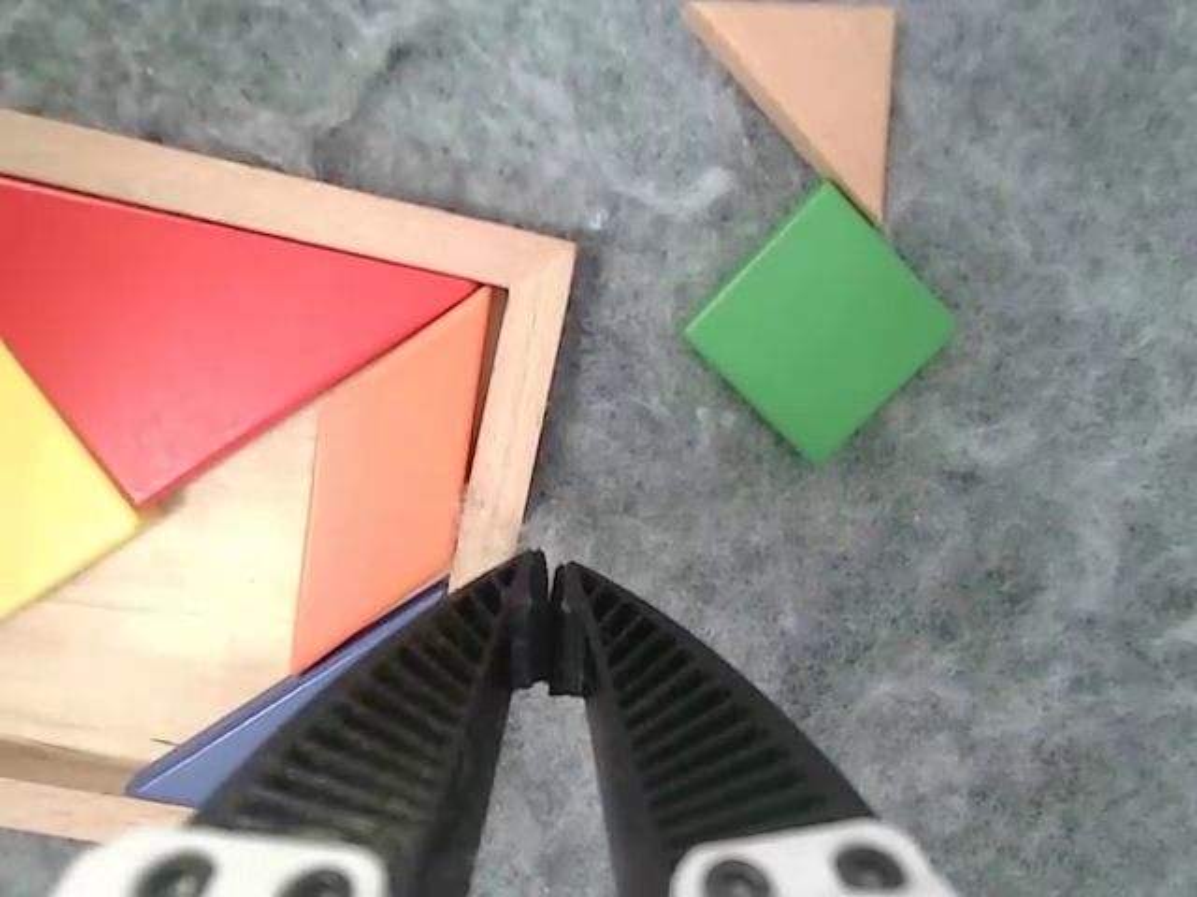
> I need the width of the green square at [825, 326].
Roughly 1.4in.
